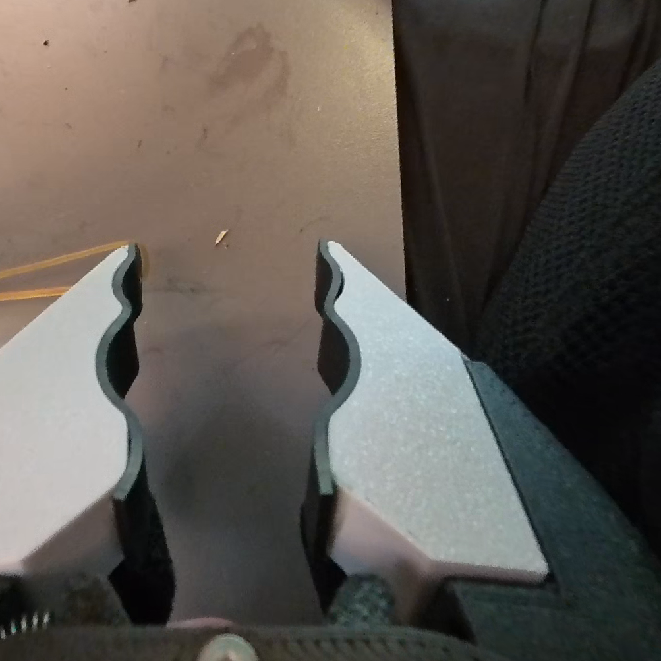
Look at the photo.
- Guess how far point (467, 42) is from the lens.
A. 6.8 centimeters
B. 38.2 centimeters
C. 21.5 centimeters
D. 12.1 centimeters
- C
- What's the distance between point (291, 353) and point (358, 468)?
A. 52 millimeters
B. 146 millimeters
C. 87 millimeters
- C
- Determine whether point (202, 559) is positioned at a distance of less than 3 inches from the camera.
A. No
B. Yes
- A
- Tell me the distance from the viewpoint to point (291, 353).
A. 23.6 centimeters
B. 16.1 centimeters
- B
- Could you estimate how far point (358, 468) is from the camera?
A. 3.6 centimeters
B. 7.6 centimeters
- B
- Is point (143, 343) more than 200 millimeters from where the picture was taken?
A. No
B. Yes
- A
